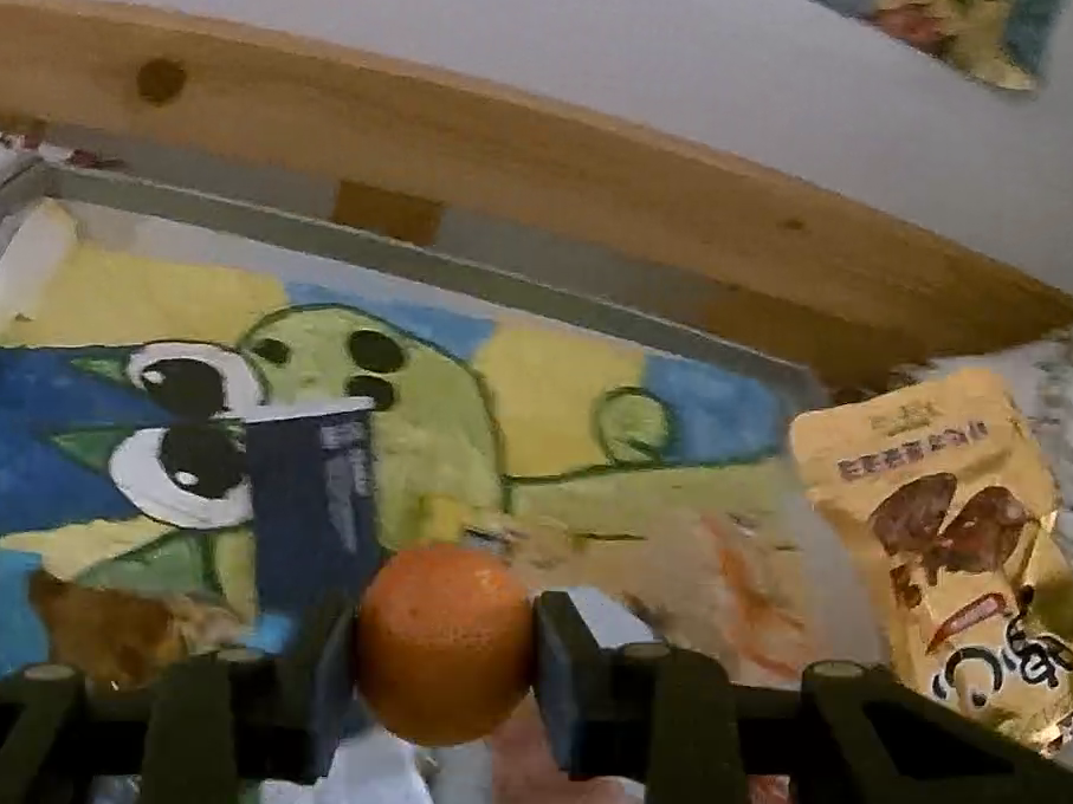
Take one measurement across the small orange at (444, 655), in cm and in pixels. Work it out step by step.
Actual span ≈ 3.4 cm
Endpoints: (444, 543), (444, 745)
Span in the image = 745 - 543 = 202 px
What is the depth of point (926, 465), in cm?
18.4
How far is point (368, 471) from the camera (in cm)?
28.0
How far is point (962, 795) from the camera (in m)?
0.064
